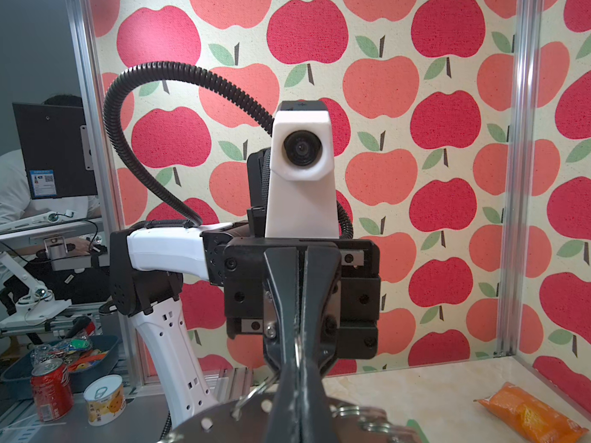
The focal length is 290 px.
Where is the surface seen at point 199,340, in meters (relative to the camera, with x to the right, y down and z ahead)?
(-0.260, 0.301, 0.793)

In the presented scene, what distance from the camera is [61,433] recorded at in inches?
25.38

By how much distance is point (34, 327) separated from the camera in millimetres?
1078

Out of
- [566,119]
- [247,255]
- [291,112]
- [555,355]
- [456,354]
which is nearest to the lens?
[291,112]

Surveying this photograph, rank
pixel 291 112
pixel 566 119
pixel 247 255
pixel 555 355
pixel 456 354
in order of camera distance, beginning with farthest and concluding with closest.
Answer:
1. pixel 456 354
2. pixel 555 355
3. pixel 566 119
4. pixel 247 255
5. pixel 291 112

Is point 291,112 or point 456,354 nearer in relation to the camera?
point 291,112

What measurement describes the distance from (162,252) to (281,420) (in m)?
0.348

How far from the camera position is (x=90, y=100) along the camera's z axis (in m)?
0.645

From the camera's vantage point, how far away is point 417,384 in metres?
0.707

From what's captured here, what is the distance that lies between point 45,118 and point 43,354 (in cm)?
59.5

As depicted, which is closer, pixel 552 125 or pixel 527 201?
pixel 552 125

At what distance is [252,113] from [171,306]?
0.379 m

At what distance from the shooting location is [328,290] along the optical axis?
142 millimetres

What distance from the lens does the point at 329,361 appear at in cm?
16.0

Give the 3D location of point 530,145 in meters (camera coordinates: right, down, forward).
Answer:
(0.592, -0.179, 0.710)

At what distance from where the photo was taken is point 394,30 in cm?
66.4

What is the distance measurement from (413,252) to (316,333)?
72.4cm

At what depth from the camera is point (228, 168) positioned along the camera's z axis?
71.2cm

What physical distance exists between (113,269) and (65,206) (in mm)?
573

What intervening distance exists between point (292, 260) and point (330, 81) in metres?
0.622

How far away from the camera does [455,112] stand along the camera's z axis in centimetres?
71.1

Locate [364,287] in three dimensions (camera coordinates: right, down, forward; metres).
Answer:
(0.046, 0.040, 0.192)
